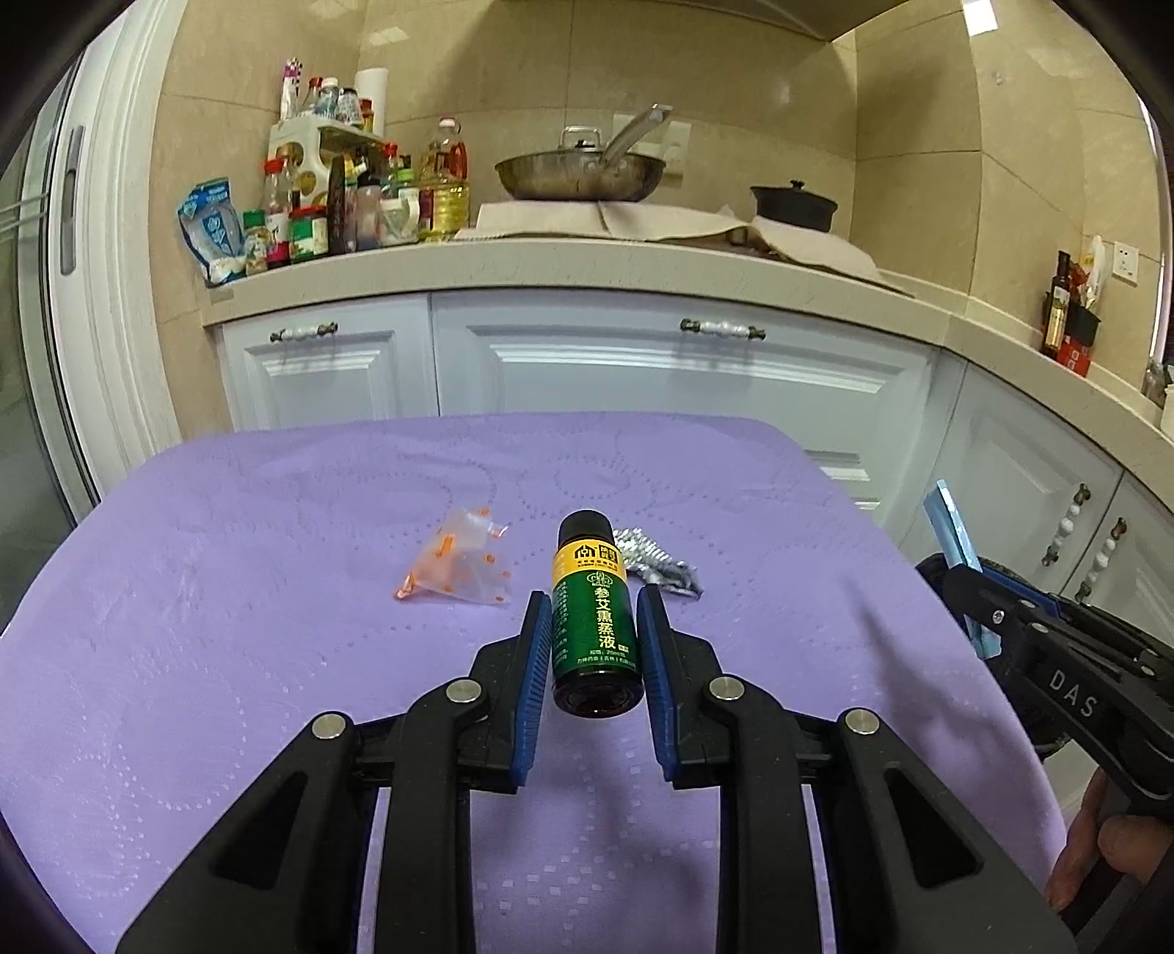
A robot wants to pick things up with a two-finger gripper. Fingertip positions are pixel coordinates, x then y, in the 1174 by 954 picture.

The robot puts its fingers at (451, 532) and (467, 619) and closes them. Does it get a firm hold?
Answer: Yes

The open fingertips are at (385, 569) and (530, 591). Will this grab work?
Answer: Yes

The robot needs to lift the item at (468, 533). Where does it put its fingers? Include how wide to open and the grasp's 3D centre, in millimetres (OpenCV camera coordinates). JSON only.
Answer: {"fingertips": [[403, 553], [522, 607]], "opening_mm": 83, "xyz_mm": [-73, 46, 229]}

